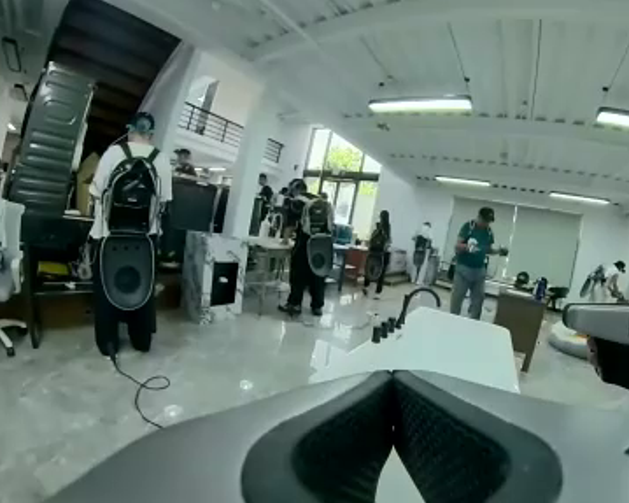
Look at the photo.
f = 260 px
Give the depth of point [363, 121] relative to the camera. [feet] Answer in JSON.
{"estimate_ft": 12.6}
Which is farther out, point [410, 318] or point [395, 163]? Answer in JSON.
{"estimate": "point [395, 163]"}
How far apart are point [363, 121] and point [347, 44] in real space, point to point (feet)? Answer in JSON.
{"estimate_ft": 5.5}
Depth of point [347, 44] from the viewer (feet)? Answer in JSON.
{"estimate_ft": 7.3}
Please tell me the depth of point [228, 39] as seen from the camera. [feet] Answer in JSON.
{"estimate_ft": 7.7}
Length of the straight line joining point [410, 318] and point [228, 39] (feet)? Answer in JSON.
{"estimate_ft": 10.4}
